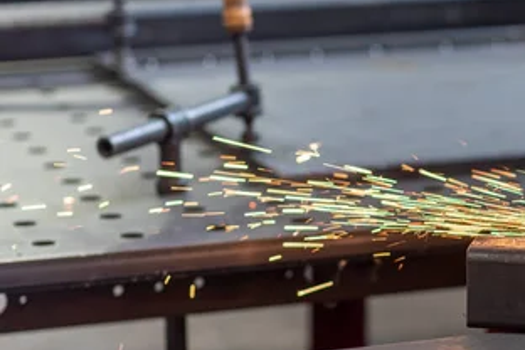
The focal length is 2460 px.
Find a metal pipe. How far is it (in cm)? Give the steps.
Pixel: (174, 123)
Edge pixels: (98, 150), (251, 96)
Span in the image = √((251 − 98)² + (150 − 96)²) = 162 px
Actual span ≈ 18.9 cm
Depth = focal length × actual span ÷ span in the image = 2460 × 18.9 ÷ 162 = 287.0 cm
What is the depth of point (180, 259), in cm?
255.9
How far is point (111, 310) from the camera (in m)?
2.541
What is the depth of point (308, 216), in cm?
269.5
